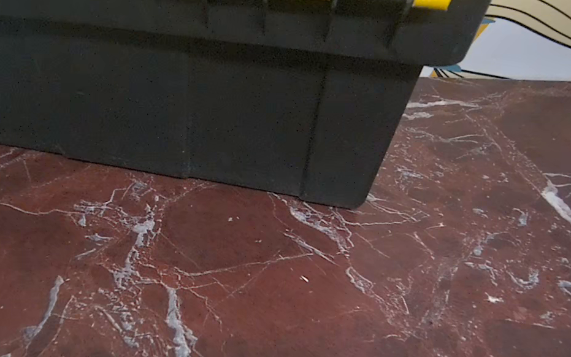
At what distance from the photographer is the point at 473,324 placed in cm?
23.7

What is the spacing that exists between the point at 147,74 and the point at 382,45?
0.387 ft

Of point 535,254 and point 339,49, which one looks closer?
point 339,49

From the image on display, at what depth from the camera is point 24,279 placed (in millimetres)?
202

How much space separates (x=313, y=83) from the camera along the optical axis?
8.70 inches

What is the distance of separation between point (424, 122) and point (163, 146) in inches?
8.74

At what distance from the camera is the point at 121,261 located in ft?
0.733

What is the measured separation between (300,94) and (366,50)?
39 millimetres

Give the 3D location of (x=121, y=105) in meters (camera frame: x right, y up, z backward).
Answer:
(-0.100, 0.042, -0.240)

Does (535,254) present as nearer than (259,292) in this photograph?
No

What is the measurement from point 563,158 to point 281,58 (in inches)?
10.15

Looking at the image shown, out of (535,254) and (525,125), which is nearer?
(535,254)

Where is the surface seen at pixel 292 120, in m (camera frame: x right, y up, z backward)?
(0.001, 0.029, -0.240)

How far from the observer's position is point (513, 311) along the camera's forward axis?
0.249m

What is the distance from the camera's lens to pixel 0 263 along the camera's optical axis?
206 mm

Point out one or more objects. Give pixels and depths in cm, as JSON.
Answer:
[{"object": "table", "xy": [173, 303], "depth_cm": 20.9}]

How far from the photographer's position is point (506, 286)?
26.1cm

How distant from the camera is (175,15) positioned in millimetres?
194
